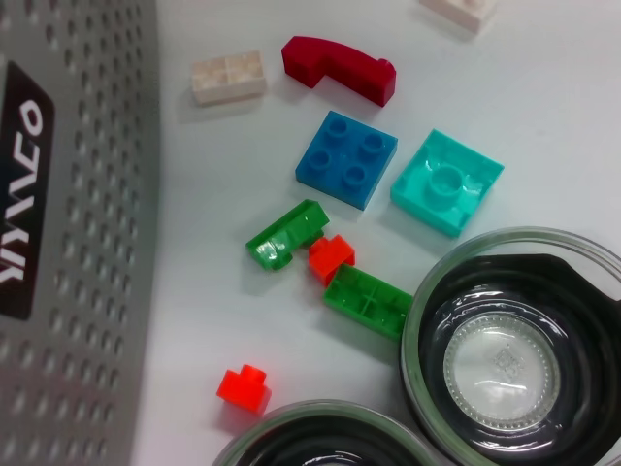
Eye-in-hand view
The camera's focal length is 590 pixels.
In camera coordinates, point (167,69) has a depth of 0.27 m.
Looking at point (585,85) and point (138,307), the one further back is point (585,85).
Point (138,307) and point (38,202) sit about 0.07 m from each other.
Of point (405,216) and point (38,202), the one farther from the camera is point (405,216).
